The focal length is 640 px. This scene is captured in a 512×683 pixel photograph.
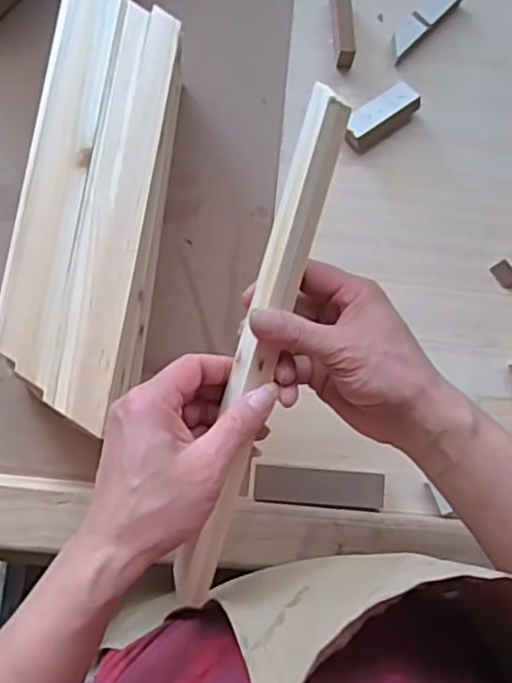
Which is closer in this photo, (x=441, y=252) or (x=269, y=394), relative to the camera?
(x=269, y=394)

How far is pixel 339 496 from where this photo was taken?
56.6 cm

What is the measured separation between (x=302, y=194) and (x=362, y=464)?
10.65 inches

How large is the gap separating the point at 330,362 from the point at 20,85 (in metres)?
0.437

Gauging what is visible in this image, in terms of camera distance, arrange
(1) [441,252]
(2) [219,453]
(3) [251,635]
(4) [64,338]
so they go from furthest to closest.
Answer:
(1) [441,252], (4) [64,338], (2) [219,453], (3) [251,635]

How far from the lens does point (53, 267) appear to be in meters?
0.508

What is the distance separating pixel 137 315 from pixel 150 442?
192 millimetres

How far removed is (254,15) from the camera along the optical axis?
0.639m

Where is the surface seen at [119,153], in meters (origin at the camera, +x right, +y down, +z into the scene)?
(-0.111, -0.153, 0.516)

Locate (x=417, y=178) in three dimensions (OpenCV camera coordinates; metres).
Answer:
(0.153, -0.155, 0.598)

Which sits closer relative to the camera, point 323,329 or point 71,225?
point 323,329

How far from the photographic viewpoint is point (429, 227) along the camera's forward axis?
1.962 ft

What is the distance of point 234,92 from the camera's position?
0.625m

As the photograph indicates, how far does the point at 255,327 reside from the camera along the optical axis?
393mm

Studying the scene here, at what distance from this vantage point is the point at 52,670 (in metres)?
0.352

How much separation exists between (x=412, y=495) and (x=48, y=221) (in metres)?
0.379

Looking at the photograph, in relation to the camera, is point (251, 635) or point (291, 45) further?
point (291, 45)

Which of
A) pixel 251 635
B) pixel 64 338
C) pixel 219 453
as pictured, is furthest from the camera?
pixel 64 338

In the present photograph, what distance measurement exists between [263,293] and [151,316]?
0.212 metres

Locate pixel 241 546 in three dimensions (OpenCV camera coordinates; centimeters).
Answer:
(-1.2, 16.6, 52.8)

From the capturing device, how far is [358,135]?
586mm

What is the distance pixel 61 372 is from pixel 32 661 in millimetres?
209

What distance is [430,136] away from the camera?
0.606m
